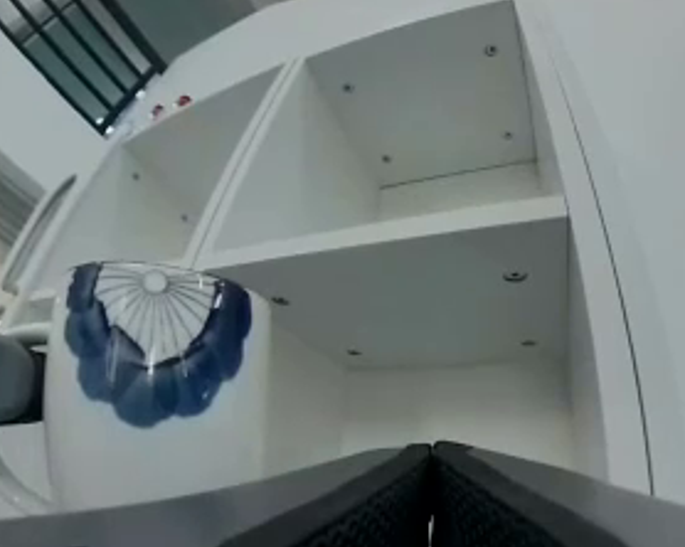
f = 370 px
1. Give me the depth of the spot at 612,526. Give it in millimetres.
50
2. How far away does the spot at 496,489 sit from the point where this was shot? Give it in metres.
0.07
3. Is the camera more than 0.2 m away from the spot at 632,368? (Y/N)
N
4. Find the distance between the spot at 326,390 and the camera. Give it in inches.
16
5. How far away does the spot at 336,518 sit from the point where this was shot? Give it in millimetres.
66
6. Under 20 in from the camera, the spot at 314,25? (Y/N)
N
